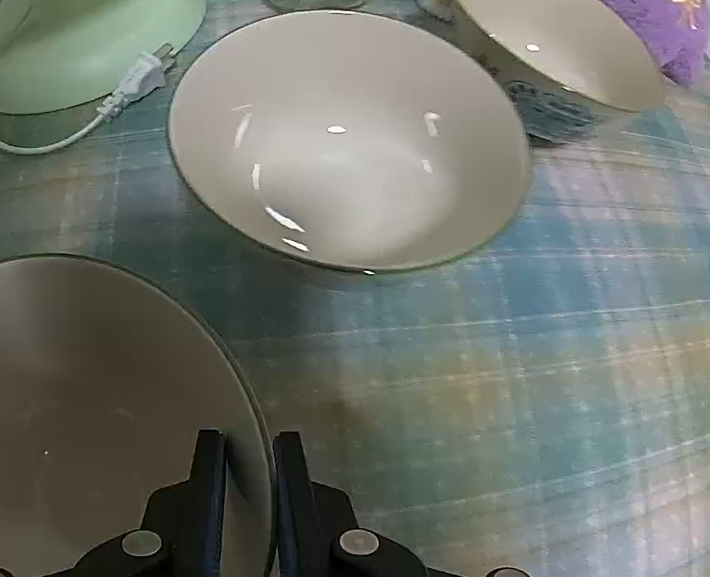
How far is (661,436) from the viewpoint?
0.678 feet

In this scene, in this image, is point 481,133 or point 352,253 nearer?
point 481,133

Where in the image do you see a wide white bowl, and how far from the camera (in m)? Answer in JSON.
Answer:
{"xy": [56, 366], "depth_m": 0.132}

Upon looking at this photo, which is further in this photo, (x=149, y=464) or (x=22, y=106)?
(x=22, y=106)

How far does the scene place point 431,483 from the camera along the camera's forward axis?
18.3cm

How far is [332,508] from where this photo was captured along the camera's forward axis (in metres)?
0.089

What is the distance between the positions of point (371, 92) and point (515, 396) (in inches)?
5.57

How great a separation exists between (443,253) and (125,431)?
0.114 metres

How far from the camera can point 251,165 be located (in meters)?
0.194

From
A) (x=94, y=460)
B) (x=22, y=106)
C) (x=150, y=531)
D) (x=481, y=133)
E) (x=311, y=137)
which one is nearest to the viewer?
(x=150, y=531)

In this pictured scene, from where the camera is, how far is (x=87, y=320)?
0.410 feet

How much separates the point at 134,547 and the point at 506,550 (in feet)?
0.526

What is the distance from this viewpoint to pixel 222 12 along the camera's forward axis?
28.6 centimetres

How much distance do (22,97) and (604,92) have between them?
0.344 metres

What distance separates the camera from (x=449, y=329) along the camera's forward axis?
0.211 metres

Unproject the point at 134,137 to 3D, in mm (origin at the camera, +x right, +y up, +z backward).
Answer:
(-112, 82, -232)

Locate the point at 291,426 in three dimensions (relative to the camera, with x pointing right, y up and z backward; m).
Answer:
(-0.023, -0.053, -0.184)

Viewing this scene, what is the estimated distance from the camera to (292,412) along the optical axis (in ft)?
0.613

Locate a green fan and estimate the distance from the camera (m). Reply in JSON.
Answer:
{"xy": [80, 37], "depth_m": 0.237}
